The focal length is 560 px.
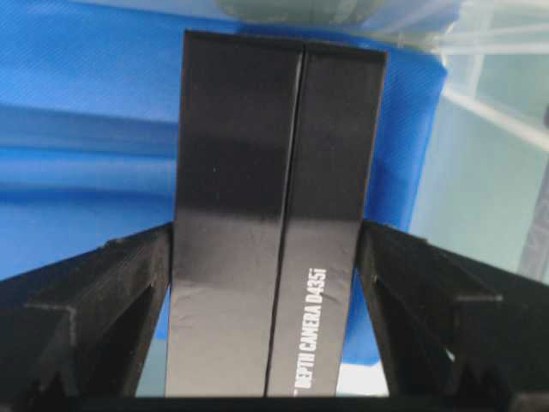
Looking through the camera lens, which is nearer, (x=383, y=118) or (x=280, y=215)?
(x=280, y=215)

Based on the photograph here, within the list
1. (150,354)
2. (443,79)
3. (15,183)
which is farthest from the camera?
(150,354)

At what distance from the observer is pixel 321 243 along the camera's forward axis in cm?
14.8

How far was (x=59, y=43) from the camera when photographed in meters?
0.23

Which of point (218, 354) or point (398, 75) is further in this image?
point (398, 75)

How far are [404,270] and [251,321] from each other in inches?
2.13

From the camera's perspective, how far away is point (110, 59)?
0.752 feet

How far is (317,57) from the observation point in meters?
0.13

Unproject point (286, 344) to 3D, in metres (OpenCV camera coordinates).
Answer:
(0.004, 0.038, 0.159)

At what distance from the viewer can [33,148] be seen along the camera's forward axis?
0.801 ft

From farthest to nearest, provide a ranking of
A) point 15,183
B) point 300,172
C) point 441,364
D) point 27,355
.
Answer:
point 15,183 > point 300,172 > point 441,364 > point 27,355

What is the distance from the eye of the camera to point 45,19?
22.5 centimetres

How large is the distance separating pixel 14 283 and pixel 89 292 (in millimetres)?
16

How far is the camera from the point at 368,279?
0.15 m

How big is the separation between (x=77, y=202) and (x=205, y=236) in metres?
0.13

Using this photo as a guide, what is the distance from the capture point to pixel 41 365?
3.29 inches

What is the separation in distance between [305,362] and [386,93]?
113 millimetres

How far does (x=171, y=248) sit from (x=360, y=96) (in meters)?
0.06

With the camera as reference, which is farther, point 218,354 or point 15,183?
point 15,183

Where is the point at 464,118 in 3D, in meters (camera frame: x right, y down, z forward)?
(0.070, -0.034, 0.204)

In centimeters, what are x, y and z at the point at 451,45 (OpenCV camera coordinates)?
(6.7, -6.2, 20.8)

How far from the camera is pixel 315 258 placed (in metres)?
0.15

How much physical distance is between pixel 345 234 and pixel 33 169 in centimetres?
16.2
